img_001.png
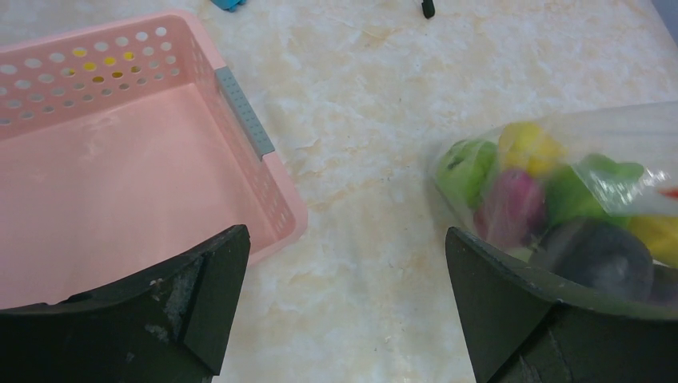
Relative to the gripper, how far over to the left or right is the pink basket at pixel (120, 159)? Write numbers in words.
twenty centimetres left
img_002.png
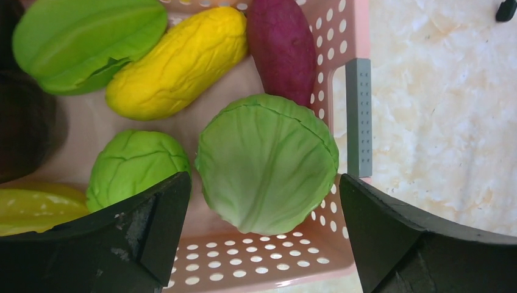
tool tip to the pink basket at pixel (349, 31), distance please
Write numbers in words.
twelve centimetres
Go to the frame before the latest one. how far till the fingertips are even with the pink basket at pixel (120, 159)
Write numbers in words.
thirteen centimetres
